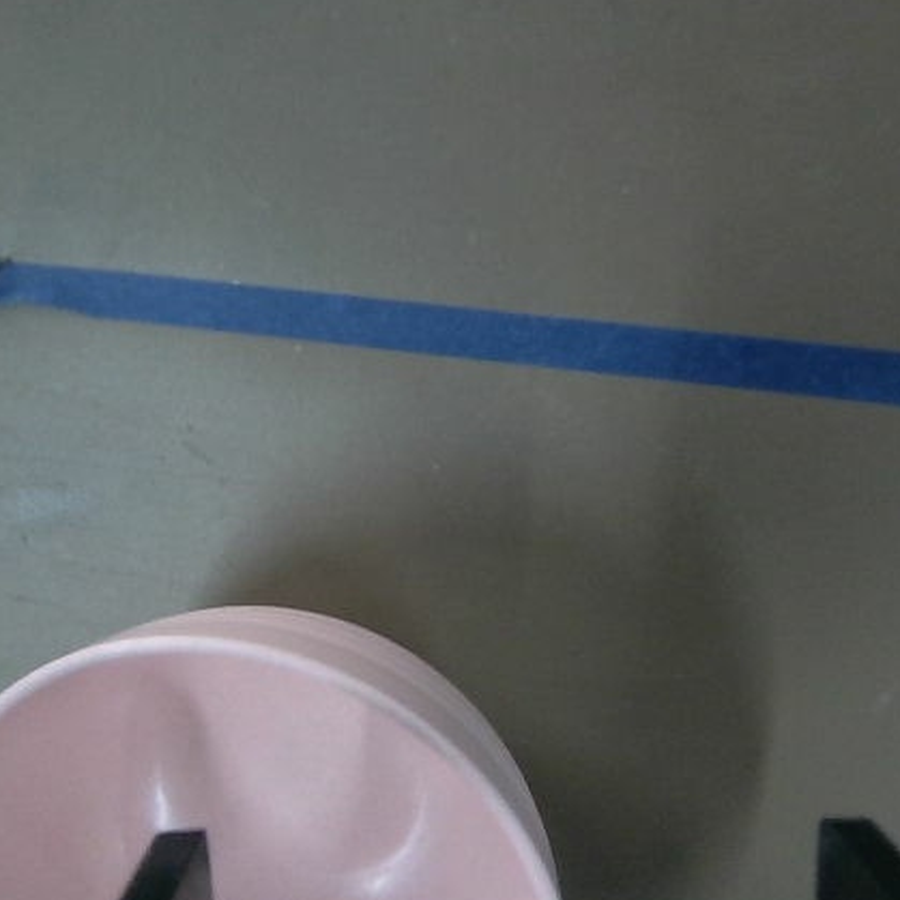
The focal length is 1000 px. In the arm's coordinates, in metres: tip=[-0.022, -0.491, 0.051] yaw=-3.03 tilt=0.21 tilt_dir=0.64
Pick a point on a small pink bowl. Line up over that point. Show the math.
Small pink bowl: at (366, 808)
Where the gripper would land: (511, 835)
Gap right in the picture ≈ -0.037 m
Gap up in the picture ≈ -0.024 m, after correcting for the viewing angle (in raw pixels, the point is above the landing spot)
Picture right, in the arm's axes = (cos(yaw), sin(yaw)) = (cos(-3.03), sin(-3.03)) = (-0.994, -0.111)
Picture up, in the arm's axes = (-sin(yaw), cos(yaw)) = (0.111, -0.994)
Move = gap right × picture right + gap up × picture up = -0.037 × (-0.994, -0.111) + (-0.024) × (0.111, -0.994) = (0.034, 0.028) m
Target = tip + move = (-0.022, -0.491) + (0.034, 0.028) = (0.012, -0.463) m
Length of the move = √(0.034² + 0.028²) = 0.044 m
Already lined up (within 0.02 m)? 0.044 ≥ 0.02, so no
